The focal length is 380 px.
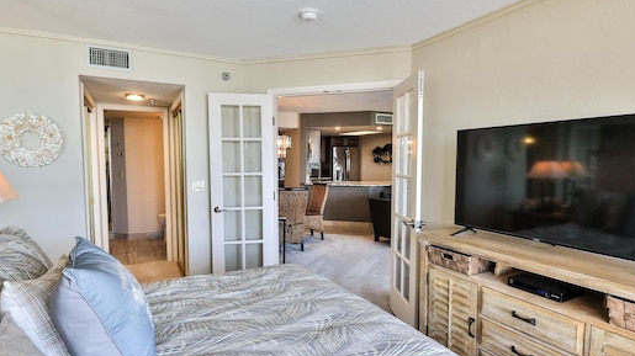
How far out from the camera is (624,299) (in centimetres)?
155

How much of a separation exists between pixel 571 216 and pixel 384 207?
424 cm

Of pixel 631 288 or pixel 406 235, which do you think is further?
pixel 406 235

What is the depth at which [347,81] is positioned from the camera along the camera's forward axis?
3.66 meters

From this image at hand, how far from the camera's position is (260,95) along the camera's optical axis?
385 centimetres

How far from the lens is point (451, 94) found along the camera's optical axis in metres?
3.04

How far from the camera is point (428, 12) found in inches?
105

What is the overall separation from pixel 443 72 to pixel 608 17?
1.18 meters

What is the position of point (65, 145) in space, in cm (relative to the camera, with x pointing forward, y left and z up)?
(322, 211, 27)

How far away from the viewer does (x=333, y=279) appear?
14.6 ft

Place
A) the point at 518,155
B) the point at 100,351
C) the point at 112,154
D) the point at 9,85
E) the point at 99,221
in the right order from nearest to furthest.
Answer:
the point at 100,351
the point at 518,155
the point at 9,85
the point at 99,221
the point at 112,154

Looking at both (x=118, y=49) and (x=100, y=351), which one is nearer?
(x=100, y=351)

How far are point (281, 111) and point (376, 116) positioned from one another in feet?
6.23

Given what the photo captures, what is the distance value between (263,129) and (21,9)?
6.65 feet

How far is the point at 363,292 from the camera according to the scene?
3.96m

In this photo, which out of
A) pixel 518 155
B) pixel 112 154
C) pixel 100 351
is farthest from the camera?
pixel 112 154

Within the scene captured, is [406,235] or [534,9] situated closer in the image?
[534,9]

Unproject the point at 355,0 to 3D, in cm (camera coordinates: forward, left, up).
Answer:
(248, -24, 112)

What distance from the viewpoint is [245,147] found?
155 inches

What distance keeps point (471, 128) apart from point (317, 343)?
2.07 m

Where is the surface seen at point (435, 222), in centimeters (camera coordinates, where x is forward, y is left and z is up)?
(317, -97, -37)

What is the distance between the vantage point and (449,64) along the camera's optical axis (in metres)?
3.07

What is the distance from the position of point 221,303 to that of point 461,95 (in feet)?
7.56
